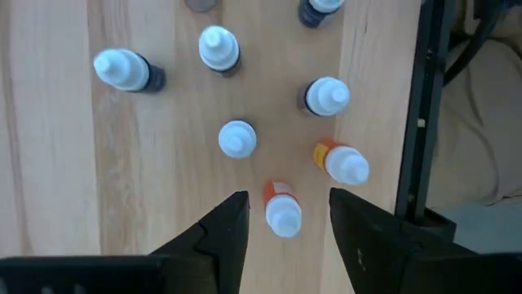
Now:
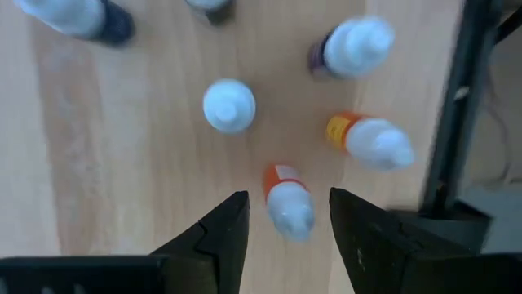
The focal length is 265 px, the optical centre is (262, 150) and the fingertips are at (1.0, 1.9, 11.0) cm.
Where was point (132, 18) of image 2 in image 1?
[165, 72]
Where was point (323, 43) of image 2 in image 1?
[305, 92]
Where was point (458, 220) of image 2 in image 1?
[426, 226]
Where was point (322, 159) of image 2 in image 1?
[310, 177]
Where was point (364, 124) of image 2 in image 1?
[337, 151]
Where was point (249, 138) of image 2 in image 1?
[252, 161]
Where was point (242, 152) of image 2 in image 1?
[247, 172]
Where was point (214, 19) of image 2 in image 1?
[225, 74]
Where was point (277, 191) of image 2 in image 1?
[274, 202]
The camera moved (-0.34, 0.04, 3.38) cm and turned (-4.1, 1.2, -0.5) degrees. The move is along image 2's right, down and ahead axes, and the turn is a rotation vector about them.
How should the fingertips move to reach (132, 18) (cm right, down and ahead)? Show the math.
Same point in image 1: (165, 72)
Lens distortion: small
With the camera's turn undone = (165, 72) rotated by (4.1, -1.2, 0.5) degrees = (157, 49)
Shift in y = 49 - 18 = 31 px
Pixels from centre = 49 - 150 = -101 px
Depth = (focal length × move down - pixels from centre × move ahead) / shift = (265 × 0.04 - (-101) × 3.38) / 31 = (10.6 - (-341.38)) / 31 = 351.98 / 31 = 11.4 cm
Right of the camera = (x - centre x) × depth / focal length = (132 - 262) × 11.4 / 265 = -5.6 cm
Down from the camera = (y - centre y) × depth / focal length = (18 - 150) × 11.4 / 265 = -5.7 cm
Offset = (right, down, depth) - fingertips = (-5.6, -5.7, 11.4) - (1.0, 1.9, 11.0) = (-6.6, -7.6, 0.4) cm
Between the fingers? no
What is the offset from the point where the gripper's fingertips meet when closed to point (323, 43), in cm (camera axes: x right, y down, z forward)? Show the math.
Same point in image 1: (305, 92)
Lens distortion: small
With the camera's turn undone = (305, 92) rotated by (4.1, -1.2, 0.5) degrees = (301, 72)
Shift in y = 72 - 43 = 29 px
Pixels from centre = 72 - 150 = -78 px
Depth = (focal length × move down - pixels from centre × move ahead) / shift = (265 × 0.04 - (-78) × 3.38) / 29 = (10.6 - (-263.64)) / 29 = 274.24 / 29 = 9.5 cm
Right of the camera = (x - centre x) × depth / focal length = (323 - 262) × 9.5 / 265 = 2.2 cm
Down from the camera = (y - centre y) × depth / focal length = (43 - 150) × 9.5 / 265 = -3.8 cm
Offset = (right, down, depth) - fingertips = (2.2, -3.8, 9.5) - (1.0, 1.9, 11.0) = (1.2, -5.7, -1.5) cm
Between the fingers? no
